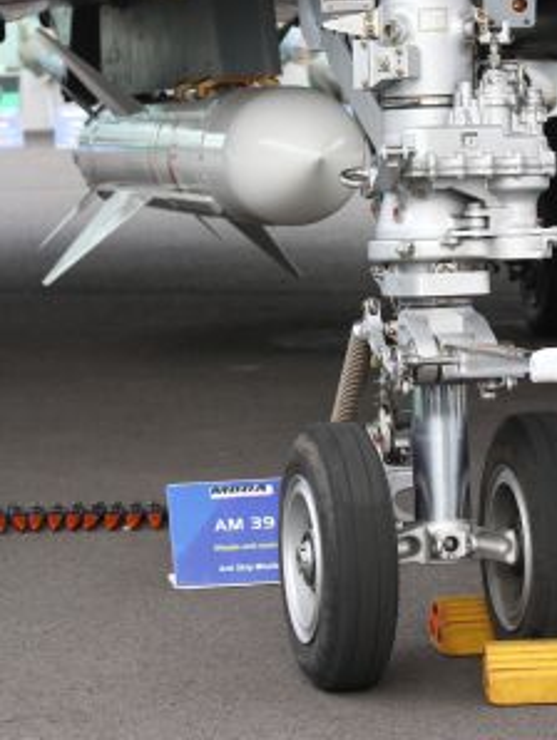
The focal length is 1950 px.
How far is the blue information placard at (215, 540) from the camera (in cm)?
427.3
